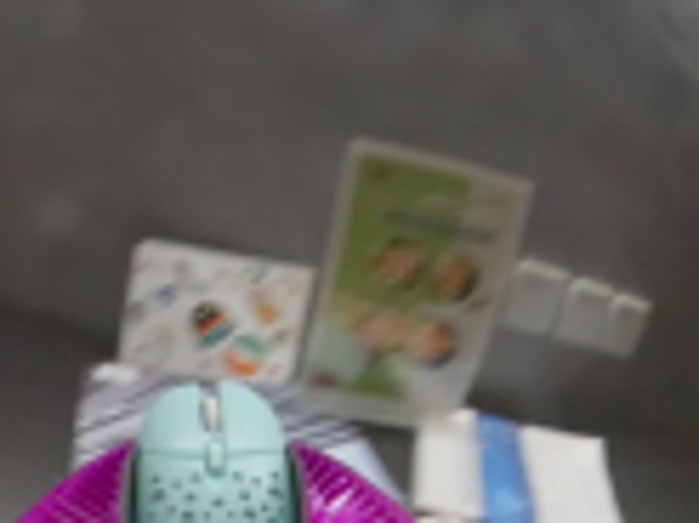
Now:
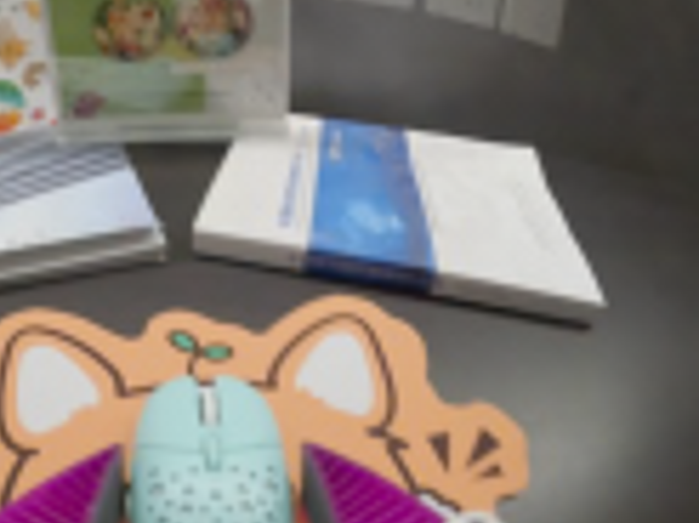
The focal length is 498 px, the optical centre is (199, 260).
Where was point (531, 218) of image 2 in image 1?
[591, 497]
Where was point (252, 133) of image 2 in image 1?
[429, 423]
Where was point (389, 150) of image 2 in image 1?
[514, 445]
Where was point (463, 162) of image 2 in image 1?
[556, 454]
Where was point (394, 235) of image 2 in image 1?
[521, 513]
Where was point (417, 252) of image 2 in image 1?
out of view
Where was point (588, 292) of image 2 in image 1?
out of view
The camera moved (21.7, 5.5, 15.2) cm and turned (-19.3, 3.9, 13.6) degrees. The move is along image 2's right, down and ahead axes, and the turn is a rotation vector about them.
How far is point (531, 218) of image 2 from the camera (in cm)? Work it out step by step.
Match in image 1: (591, 497)
Lens distortion: too large to triangulate
Depth: about 33.2 cm
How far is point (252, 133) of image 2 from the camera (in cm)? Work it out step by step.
Match in image 1: (429, 423)
Lens distortion: too large to triangulate
Depth: about 43.4 cm
